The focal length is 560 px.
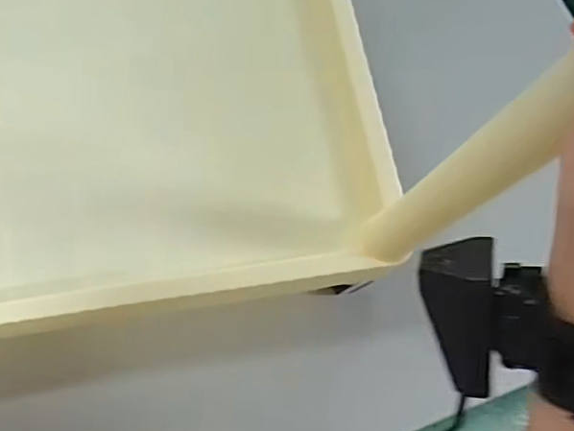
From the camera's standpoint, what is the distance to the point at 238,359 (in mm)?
515

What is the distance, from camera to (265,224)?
457mm

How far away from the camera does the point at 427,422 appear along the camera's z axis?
501 mm

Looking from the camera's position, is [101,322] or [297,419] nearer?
[101,322]

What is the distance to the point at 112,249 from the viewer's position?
0.446 m

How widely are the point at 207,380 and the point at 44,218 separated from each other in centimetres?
20.9

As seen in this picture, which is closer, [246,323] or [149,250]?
[149,250]

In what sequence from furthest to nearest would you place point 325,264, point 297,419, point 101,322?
point 297,419 > point 101,322 > point 325,264

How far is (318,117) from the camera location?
1.548 feet

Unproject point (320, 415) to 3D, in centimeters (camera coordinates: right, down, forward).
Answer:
(2.8, 18.1, 51.2)

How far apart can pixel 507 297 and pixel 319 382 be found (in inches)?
11.48

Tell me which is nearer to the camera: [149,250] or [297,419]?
[149,250]

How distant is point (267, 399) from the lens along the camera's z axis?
0.512 meters

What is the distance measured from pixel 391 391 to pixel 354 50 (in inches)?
11.16

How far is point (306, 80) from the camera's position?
1.574 feet

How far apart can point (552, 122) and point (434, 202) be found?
0.098m

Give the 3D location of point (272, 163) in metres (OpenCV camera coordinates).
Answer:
(-0.015, -0.039, 0.472)

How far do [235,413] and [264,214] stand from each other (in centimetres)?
18.8

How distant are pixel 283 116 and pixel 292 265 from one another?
13.2cm

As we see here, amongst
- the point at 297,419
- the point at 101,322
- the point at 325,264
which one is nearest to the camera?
the point at 325,264

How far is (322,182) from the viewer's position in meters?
0.459

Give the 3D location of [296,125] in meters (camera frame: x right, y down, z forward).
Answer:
(0.003, -0.069, 0.476)

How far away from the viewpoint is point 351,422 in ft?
1.674
